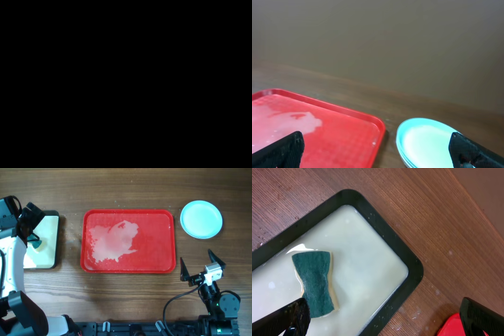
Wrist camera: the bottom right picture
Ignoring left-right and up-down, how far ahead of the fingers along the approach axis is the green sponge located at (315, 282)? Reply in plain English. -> The fingertips would come level with the green sponge located at (315, 282) after a forward move of 9.2 centimeters.
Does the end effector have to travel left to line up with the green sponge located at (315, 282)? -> Yes.
